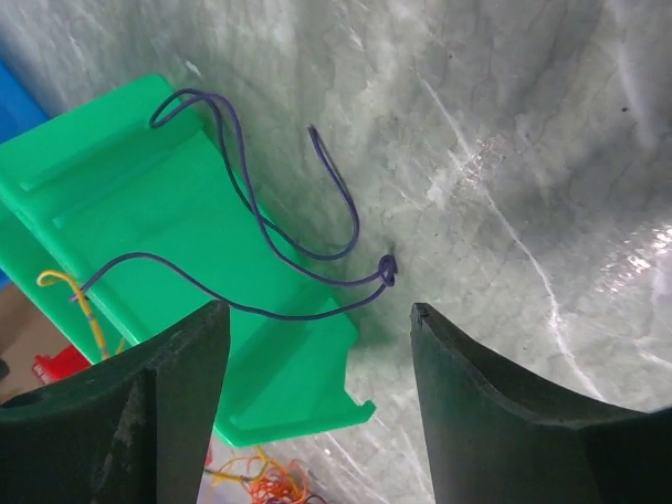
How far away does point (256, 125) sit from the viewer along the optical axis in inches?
7.25

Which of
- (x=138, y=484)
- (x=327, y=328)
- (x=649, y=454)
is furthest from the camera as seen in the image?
(x=327, y=328)

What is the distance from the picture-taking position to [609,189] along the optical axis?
119 mm

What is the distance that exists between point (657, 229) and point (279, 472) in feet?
1.477

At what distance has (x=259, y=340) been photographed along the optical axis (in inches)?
7.34

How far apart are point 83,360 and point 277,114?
1.325ft

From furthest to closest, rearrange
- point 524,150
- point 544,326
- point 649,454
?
point 544,326 > point 524,150 > point 649,454

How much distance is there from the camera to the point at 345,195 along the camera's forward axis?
6.99 inches

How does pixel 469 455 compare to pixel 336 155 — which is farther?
pixel 336 155

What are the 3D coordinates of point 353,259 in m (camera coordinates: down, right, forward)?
(0.003, 0.007, 0.199)

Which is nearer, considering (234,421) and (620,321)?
(620,321)

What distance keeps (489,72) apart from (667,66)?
0.038m

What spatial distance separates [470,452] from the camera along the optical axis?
8.2 cm

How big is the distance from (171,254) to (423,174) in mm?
96

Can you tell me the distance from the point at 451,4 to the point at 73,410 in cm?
11.4

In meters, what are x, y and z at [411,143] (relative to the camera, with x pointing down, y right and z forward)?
(-0.033, 0.023, 0.147)

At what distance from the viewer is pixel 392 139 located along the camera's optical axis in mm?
150

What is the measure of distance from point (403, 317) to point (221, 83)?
11.9cm

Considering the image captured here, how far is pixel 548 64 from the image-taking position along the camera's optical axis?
110 mm

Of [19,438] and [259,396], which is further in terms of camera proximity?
[259,396]

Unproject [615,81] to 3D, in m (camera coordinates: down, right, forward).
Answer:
(-0.038, 0.061, 0.104)

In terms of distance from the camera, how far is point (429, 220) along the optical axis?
6.37 inches

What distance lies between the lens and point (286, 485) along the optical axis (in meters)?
0.474
